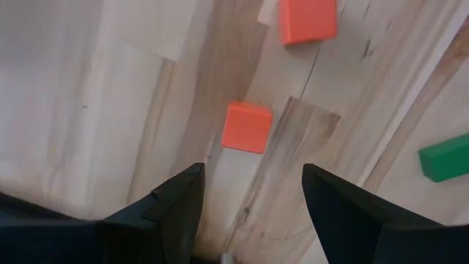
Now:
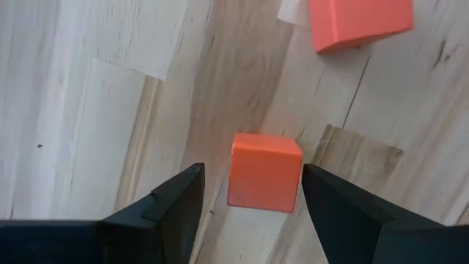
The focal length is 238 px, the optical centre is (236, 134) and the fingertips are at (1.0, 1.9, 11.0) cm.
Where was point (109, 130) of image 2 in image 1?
[136, 97]
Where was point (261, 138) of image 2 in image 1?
[245, 104]
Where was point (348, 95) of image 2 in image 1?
[304, 76]
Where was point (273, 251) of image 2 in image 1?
[251, 184]
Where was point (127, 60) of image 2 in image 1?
[151, 46]
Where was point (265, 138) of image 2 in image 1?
[247, 104]
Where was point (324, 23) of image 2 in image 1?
[285, 27]
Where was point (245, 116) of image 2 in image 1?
[233, 88]
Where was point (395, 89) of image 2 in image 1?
[336, 73]
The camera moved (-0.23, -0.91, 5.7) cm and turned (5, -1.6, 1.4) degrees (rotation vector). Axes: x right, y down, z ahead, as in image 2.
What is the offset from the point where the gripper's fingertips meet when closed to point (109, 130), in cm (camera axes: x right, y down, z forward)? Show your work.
In image 1: (136, 97)
Lens distortion: small
Without the rotation = (136, 97) rotated by (-5, 1.6, -1.4) degrees = (144, 121)
Disparity in x = 144 - 109 = 35 px
Pixels from centre = 144 - 236 = -92 px
Depth = (focal length * move right - pixels from centre * move ahead) / disparity = (238 * (-0.23) - (-92) * 5.7) / 35 = (-54.74 - (-524.4)) / 35 = 469.66 / 35 = 13.4 cm
Right of the camera = (x - centre x) * depth / focal length = (109 - 236) * 13.4 / 238 = -7.2 cm
Down from the camera = (y - centre y) * depth / focal length = (130 - 134) * 13.4 / 238 = -0.2 cm
From the fingertips = (right, down, depth) - fingertips = (-7.2, -0.2, 13.4) - (1.0, 1.9, 11.0) = (-8.2, -2.1, 2.4) cm
Would closing now pinch that exact spot? no
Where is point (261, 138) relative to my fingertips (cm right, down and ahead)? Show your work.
In image 1: (245, 104)
Lens distortion: small
Without the rotation = (245, 104) rotated by (-5, 1.6, -1.4) degrees = (251, 125)
Disparity in y = 125 - 138 = -13 px
Pixels from centre = 125 - 134 = -9 px
Depth = (focal length * move down - pixels from centre * move ahead) / disparity = (238 * (-0.91) - (-9) * 5.7) / (-13) = (-216.58 - (-51.3)) / (-13) = -165.28 / (-13) = 12.7 cm
Right of the camera = (x - centre x) * depth / focal length = (261 - 236) * 12.7 / 238 = 1.3 cm
Down from the camera = (y - centre y) * depth / focal length = (138 - 134) * 12.7 / 238 = 0.2 cm
From the fingertips = (right, down, depth) - fingertips = (1.3, 0.2, 12.7) - (1.0, 1.9, 11.0) = (0.3, -1.7, 1.7) cm
Would closing now pinch that exact spot? no
